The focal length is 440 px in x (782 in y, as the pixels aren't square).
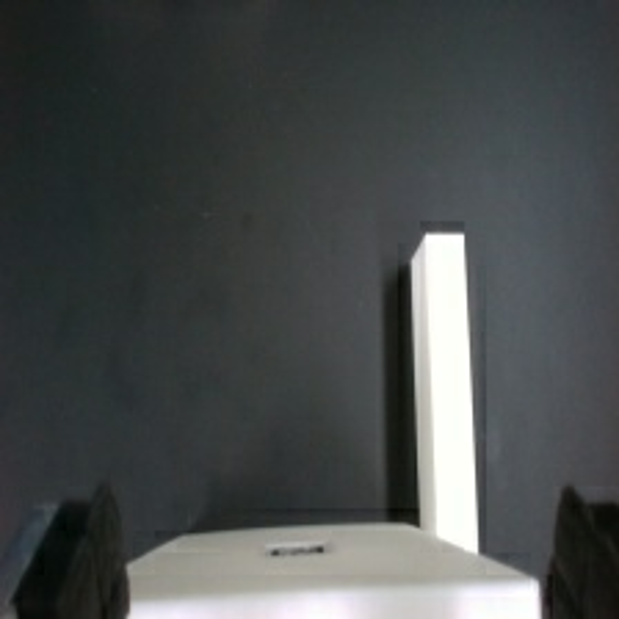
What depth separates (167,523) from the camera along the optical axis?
236 millimetres

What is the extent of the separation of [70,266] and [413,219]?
0.201 metres

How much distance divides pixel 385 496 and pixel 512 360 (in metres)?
0.088

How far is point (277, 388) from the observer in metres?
0.248

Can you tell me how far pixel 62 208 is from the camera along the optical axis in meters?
0.255

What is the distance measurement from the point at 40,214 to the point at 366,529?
0.211 m

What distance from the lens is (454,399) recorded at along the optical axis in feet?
0.730

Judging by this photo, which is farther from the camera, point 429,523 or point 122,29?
point 122,29

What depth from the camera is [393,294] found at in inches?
10.18

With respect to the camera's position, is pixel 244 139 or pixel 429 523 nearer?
pixel 429 523

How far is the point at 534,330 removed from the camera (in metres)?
0.260

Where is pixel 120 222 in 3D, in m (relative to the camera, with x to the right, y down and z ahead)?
(-0.113, -0.027, 0.256)

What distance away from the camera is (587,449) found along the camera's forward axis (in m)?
0.253

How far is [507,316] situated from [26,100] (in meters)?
0.297

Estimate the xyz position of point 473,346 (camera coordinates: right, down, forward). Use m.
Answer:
(0.094, 0.014, 0.257)

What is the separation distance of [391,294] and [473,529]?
8.5 cm

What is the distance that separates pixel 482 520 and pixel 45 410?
24.4 cm

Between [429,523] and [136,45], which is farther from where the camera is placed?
[136,45]

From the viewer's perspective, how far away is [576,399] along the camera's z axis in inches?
10.08

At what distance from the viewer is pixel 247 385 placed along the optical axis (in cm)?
24.7

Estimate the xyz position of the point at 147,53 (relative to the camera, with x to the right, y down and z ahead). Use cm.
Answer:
(-10.2, -8.7, 27.0)
